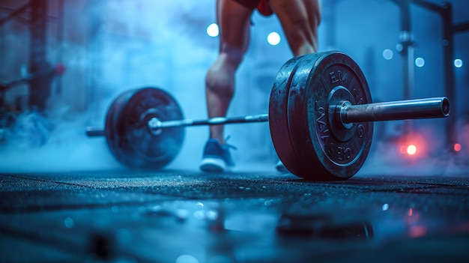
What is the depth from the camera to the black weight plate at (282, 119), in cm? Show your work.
Opposite edges: (292, 58), (297, 176)
Actual span parallel to the image plane ≈ 34.4 cm
Apparent span = sqrt((297 - 292)^2 + (176 - 58)^2) = 118 px
Focal length ≈ 430 px
Depth = focal length * actual span / apparent span = 430 * 34.4 / 118 = 125.4 cm
